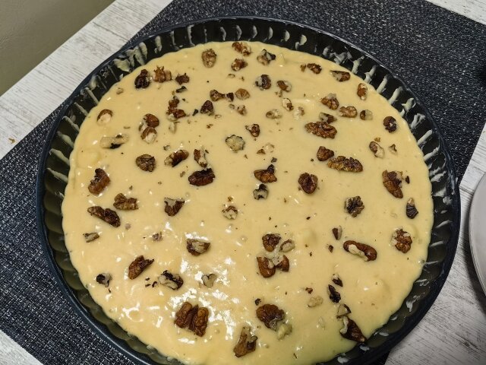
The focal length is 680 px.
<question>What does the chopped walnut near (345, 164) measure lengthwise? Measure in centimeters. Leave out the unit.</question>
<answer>2.5</answer>
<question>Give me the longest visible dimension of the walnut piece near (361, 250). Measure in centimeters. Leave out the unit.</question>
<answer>2.4</answer>
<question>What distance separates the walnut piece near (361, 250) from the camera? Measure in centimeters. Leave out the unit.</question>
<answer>45.8</answer>
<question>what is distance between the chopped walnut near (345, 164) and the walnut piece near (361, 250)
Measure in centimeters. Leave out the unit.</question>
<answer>6.5</answer>
